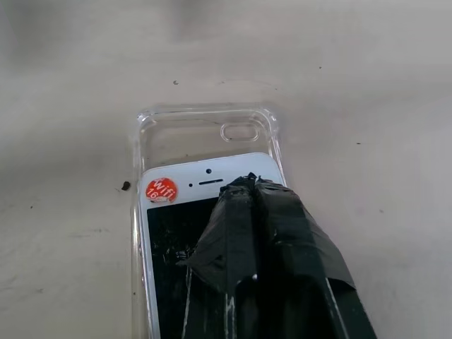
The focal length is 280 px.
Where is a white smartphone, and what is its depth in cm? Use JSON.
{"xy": [179, 193], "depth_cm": 10.1}
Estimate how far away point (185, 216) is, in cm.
9.9
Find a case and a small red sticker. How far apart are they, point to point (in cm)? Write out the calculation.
Case: at (181, 133), depth: about 11.9 cm
Small red sticker: at (162, 190), depth: about 10.0 cm
Gap across the image: about 2.3 cm
Depth gap = 11.9 - 10.0 = 1.9 cm
Straight-line distance = sqrt(gap across the image^2 + depth gap^2) = sqrt(2.3^2 + 1.9^2) = 3.0 cm
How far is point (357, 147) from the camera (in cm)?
12.5
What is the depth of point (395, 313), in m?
0.104
